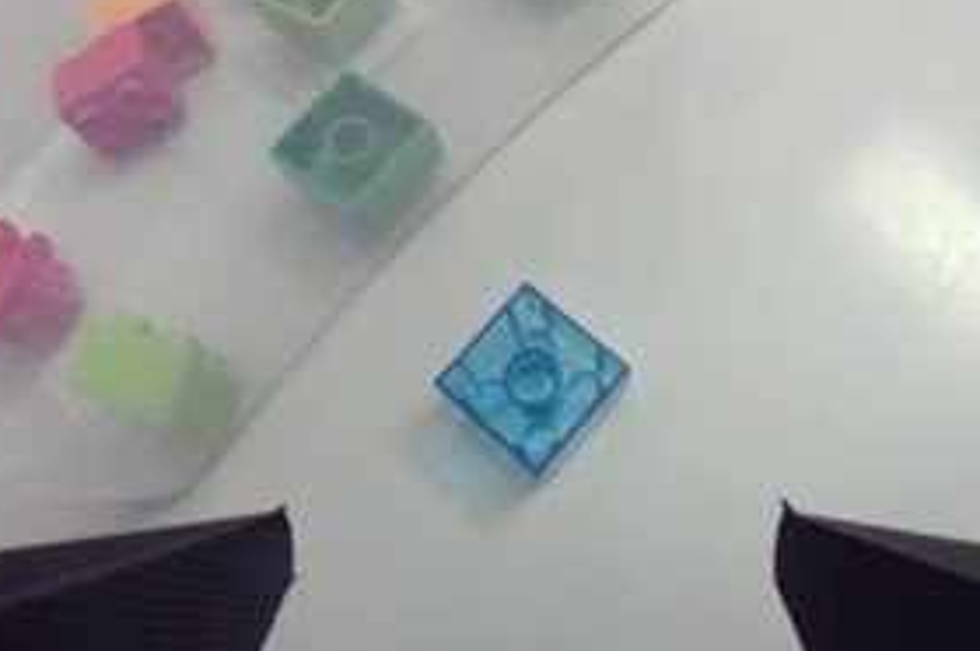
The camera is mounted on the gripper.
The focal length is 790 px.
### The translucent blue brick @ column 537, row 372 width? Tell me briefly.
I'd say 3.1 cm.

### distance from camera to the translucent blue brick @ column 537, row 372? Tell me briefly.
Close to 17.7 cm.

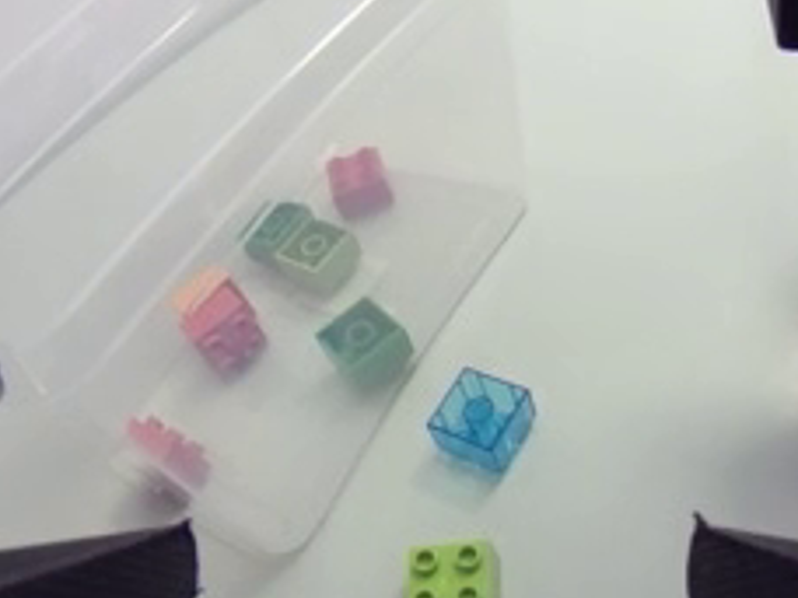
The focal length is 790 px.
### distance from camera to the translucent blue brick @ column 484, row 417? Tell me briefly.
Close to 31.6 cm.

